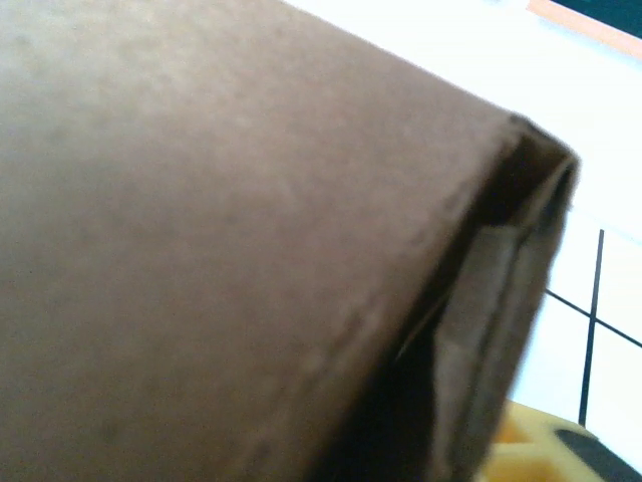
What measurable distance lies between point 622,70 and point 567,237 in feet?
0.403

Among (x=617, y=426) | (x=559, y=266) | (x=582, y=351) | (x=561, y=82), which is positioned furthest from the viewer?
(x=561, y=82)

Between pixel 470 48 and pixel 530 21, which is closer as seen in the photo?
pixel 530 21

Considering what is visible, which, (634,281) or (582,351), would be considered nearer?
(582,351)

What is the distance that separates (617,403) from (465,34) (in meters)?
0.278

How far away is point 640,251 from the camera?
0.304 meters

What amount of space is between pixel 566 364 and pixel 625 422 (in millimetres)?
37

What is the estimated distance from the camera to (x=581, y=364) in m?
0.226

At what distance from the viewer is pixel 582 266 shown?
0.914 ft

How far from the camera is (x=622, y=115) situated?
294 millimetres

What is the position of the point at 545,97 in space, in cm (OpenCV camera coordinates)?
(17.8, -11.7, 31.2)

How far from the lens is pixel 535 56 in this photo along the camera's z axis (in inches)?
11.80

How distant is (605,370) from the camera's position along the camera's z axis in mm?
227

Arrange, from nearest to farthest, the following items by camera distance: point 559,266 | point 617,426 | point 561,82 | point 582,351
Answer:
1. point 617,426
2. point 582,351
3. point 559,266
4. point 561,82

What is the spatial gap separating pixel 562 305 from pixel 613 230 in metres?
0.113

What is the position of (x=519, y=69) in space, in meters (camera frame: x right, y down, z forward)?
(0.157, -0.139, 0.310)

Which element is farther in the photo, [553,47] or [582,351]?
[553,47]

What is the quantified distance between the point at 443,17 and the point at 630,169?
19.1 centimetres

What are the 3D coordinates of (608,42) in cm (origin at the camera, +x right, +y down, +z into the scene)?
(20.1, -14.1, 27.4)

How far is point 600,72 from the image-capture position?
28.6cm

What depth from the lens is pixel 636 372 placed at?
231mm

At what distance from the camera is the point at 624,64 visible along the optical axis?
277mm

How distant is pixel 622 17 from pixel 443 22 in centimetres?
11.9
